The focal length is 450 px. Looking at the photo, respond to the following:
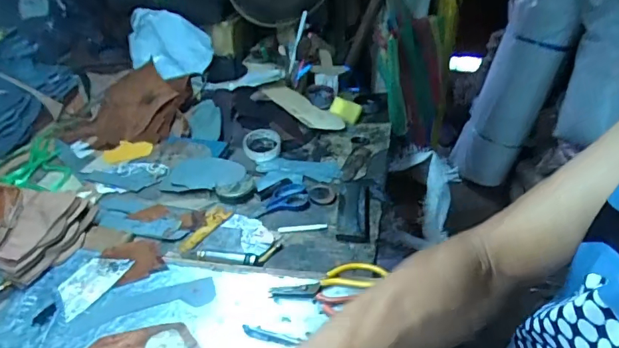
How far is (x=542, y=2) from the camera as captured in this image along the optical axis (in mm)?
1810

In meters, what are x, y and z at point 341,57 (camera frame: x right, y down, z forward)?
(0.101, -0.368, 1.414)

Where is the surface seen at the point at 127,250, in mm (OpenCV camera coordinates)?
(-298, 126, 742)

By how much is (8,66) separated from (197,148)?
527 mm

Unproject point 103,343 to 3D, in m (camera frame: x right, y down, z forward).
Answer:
(-0.279, 0.230, 0.614)

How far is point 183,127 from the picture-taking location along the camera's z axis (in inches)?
41.64

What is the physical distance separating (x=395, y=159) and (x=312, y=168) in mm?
305

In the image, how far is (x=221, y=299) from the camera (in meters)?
0.652

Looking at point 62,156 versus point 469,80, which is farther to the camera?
point 469,80

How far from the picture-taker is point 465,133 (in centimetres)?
214.8

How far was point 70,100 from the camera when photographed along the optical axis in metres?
1.283

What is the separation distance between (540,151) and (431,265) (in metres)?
1.926

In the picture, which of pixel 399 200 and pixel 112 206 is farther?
pixel 399 200

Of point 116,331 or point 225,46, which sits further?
point 225,46

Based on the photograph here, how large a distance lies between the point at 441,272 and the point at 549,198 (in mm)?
99

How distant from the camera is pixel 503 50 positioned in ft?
6.093

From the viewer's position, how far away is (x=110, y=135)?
1090 millimetres

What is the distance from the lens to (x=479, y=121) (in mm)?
2066

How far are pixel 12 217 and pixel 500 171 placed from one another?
1.952 metres

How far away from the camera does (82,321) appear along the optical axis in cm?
65.0

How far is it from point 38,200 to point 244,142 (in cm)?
42.3

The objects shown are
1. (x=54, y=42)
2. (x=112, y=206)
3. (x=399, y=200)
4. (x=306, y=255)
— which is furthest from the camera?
(x=54, y=42)

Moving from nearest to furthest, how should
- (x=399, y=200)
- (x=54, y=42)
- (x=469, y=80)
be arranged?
(x=399, y=200) → (x=54, y=42) → (x=469, y=80)
